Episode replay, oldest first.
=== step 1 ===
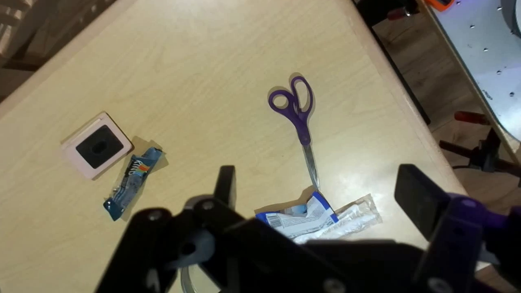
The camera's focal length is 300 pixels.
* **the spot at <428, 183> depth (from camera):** 13.5 centimetres.
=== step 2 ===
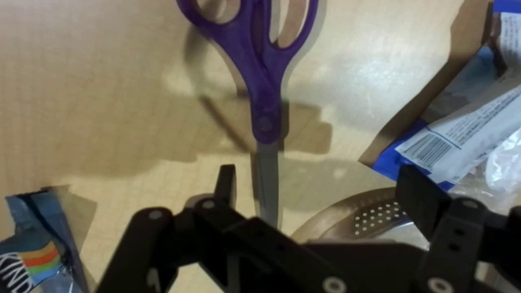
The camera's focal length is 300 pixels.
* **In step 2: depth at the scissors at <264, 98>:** 18.2 centimetres.
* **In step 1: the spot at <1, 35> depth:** 57.2 centimetres.
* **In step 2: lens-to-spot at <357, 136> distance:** 20.6 centimetres.
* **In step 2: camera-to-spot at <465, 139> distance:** 18.3 centimetres.
